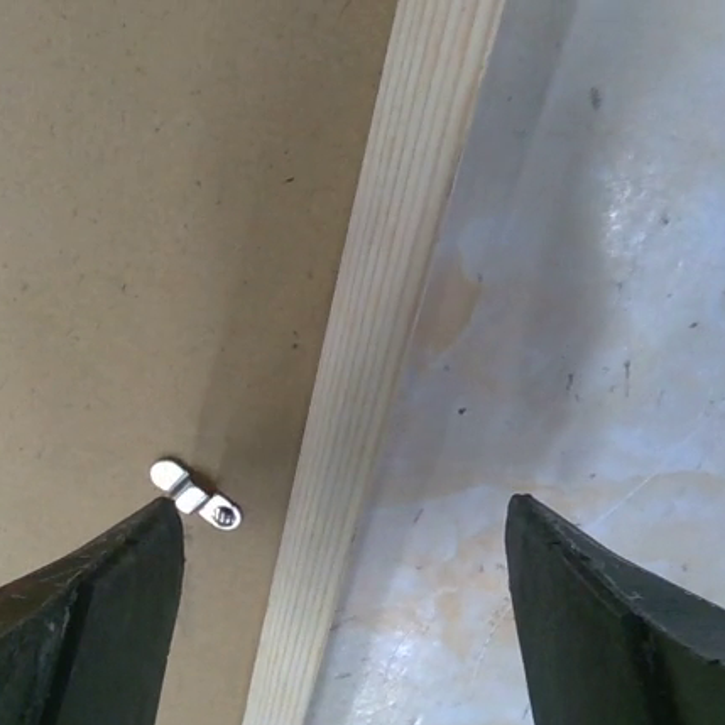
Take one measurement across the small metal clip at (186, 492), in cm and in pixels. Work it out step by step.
Physical span ≈ 2.5 cm
Edges: (151, 467), (236, 528)
Span in pixels = sqrt((236 - 151)^2 + (528 - 467)^2) = 105 px
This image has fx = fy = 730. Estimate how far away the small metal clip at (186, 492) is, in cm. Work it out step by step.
Depth = focal length * physical span / span in pixels = 730 * 2.5 / 105 = 17.4 cm
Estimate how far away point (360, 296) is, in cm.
14.5
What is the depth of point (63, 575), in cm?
10.0
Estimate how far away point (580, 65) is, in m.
0.124
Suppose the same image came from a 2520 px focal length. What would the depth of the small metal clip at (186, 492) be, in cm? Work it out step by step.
Depth = focal length * physical span / span in pixels = 2520 * 2.5 / 105 = 60.0 cm
